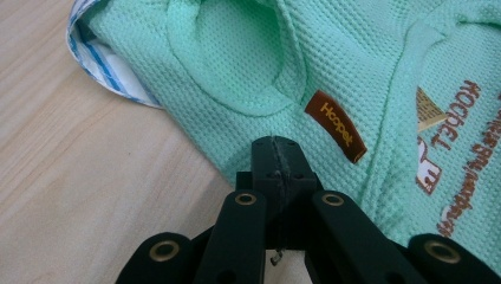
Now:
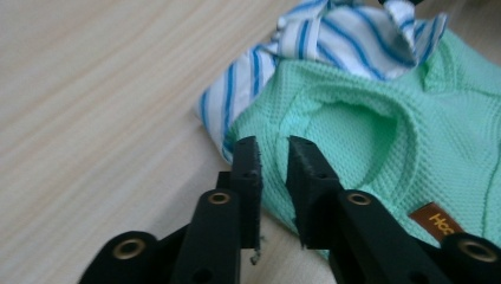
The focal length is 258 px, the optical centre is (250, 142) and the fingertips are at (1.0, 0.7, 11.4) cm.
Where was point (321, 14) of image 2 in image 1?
out of view
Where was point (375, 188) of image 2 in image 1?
[278, 87]
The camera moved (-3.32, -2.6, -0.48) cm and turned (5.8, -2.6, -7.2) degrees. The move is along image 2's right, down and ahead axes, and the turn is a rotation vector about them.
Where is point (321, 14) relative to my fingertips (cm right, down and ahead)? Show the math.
Same point in image 1: out of view, so can't triangulate
Estimated depth ~ 14.1 cm
Right of the camera = (x - centre x) * depth / focal length = (321 - 250) * 14.1 / 258 = 3.9 cm
Down from the camera = (y - centre y) * depth / focal length = (14 - 142) * 14.1 / 258 = -7.0 cm
Offset = (right, down, depth) - fingertips = (3.9, -7.0, 14.1) - (1.0, 0.7, 11.4) = (2.9, -7.7, 2.7) cm
Is that point where the fingertips would close? no
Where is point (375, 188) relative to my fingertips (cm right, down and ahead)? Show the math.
Same point in image 1: (278, 87)
Lens distortion: small
Corrected for the turn = (278, 87) rotated by (-5.8, 2.6, 7.2) degrees = (294, 118)
Shift in x = 294 - 375 = -81 px
Pixels from centre = 294 - 250 = 44 px
Depth = (focal length * move right - pixels from centre * move ahead) / shift = (258 * (-3.32) - 44 * (-0.48)) / (-81) = (-856.56 - (-21.12)) / (-81) = -835.44 / (-81) = 10.3 cm
Right of the camera = (x - centre x) * depth / focal length = (375 - 250) * 10.3 / 258 = 5.0 cm
Down from the camera = (y - centre y) * depth / focal length = (188 - 142) * 10.3 / 258 = 1.8 cm
Offset = (right, down, depth) - fingertips = (5.0, 1.8, 10.3) - (1.0, 0.7, 11.4) = (4.0, 1.1, -1.1) cm
Is that point where the fingertips would close? maybe
